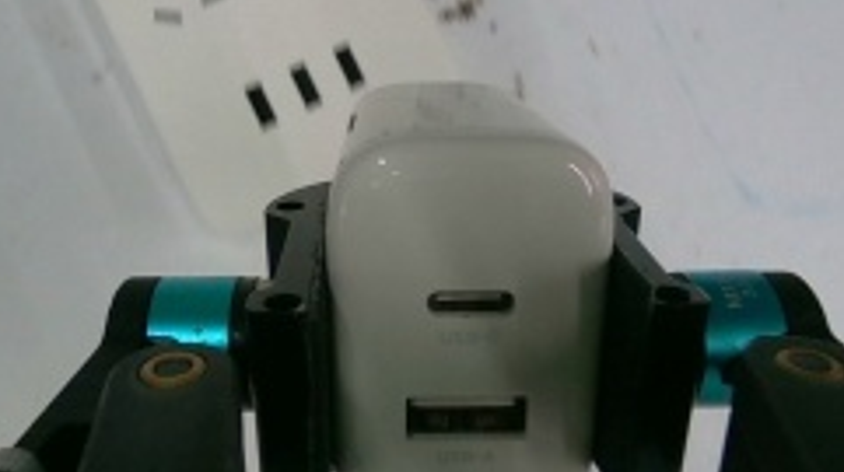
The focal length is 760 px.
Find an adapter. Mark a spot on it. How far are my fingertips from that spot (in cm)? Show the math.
Where the fingertips would meet: at (430, 291), depth ≈ 11.2 cm
Adapter: at (471, 204), depth ≈ 8.7 cm
Ahead = object depth - fingertip depth = 8.7 - 11.2 = -2.5 cm
Right of the fingertips ≈ 0.3 cm
Down from the fingertips ≈ -1.1 cm
Straight-line distance = sqrt(ahead^2 + right^2 + down^2) = sqrt((-2.5)^2 + 0.3^2 + (-1.1)^2) = 2.7 cm
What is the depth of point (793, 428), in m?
0.065
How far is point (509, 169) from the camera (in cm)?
8.6
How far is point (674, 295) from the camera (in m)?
0.083
